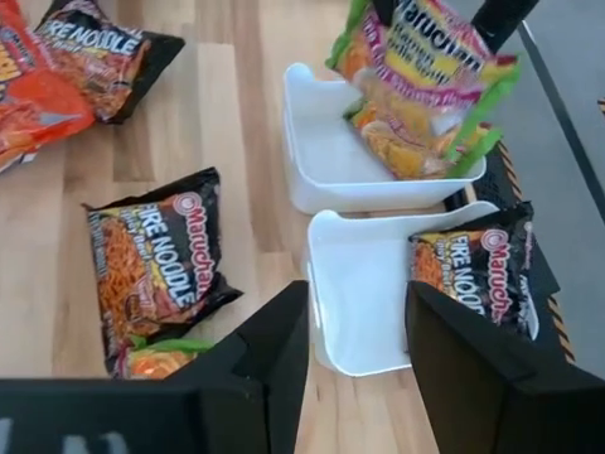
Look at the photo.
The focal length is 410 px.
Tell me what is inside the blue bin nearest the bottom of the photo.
That bin is white, not blue, and it holds a black noodle packet.
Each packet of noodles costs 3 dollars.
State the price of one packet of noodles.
3 dollars
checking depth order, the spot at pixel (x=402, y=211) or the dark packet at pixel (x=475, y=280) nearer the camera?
the dark packet at pixel (x=475, y=280)
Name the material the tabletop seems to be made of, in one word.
Wood
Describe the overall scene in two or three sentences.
Noodle packets in black, orange and green-and-yellow wrappers are spread across a tabletop and two white bins. One black packet sits in the nearer bin, while a colourful packet is at the farther bin by another dark gripper. Black gripper fingers show at the bottom of the view.
